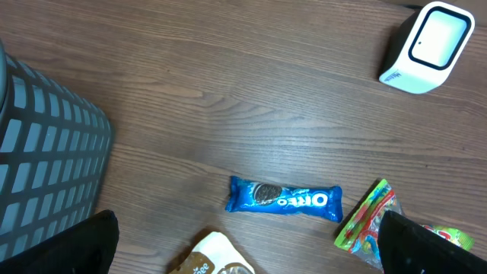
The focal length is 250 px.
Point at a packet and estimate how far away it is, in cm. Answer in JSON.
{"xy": [256, 197], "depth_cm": 39.6}
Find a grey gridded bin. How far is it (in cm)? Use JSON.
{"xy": [56, 129], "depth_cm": 24.0}
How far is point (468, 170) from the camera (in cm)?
45.8
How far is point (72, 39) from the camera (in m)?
0.434
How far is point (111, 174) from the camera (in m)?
0.422
